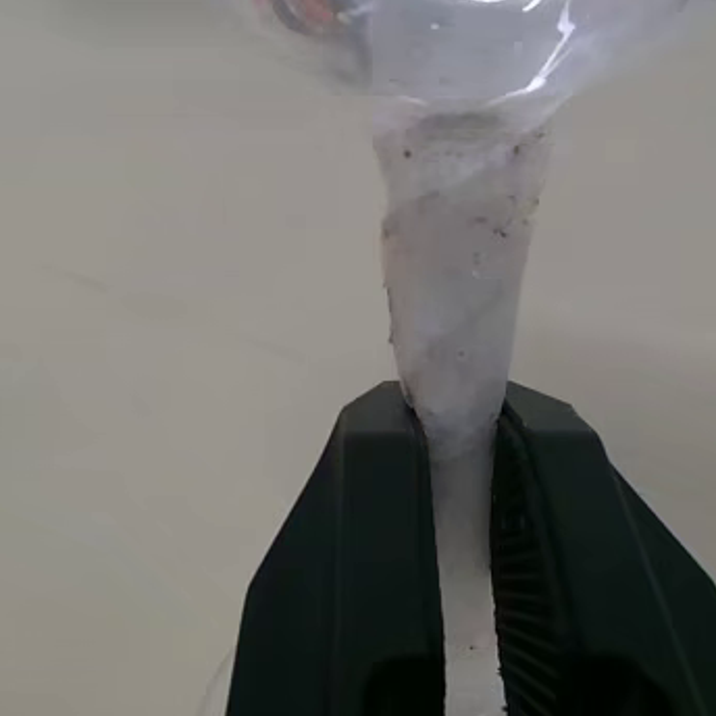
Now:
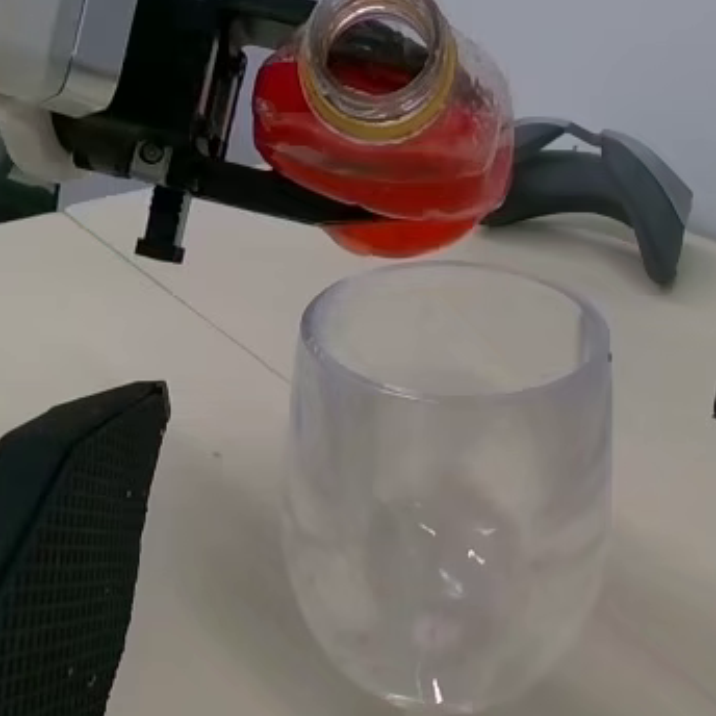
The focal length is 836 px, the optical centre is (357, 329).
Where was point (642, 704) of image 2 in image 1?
[276, 474]
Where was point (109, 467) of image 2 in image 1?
on the gripper
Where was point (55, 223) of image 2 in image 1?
out of view
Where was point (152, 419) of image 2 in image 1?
on the gripper
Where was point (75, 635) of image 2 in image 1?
on the gripper
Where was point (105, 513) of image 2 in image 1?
on the gripper
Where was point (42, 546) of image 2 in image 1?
on the gripper
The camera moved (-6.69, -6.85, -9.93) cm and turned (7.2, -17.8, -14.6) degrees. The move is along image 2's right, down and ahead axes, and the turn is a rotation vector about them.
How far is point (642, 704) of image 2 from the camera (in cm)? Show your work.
Same point in image 1: (276, 474)
Lens distortion: small
Without the rotation = (276, 474) rotated by (-7.2, 17.8, 14.6) degrees = (488, 595)
Parallax in x = 488 - 642 = -154 px
Pixels from centre = 488 - 357 = 131 px
Depth = (focal length * move right - pixels from centre * move ahead) / parallax = (836 * (-6.69) - 131 * (-9.93)) / (-154) = (-5592.84 - (-1300.83)) / (-154) = -4292.01 / (-154) = 27.9 cm
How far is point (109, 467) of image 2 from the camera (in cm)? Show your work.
Same point in image 1: it moves with the camera, so can't triangulate
Estimated depth ~ 8.3 cm
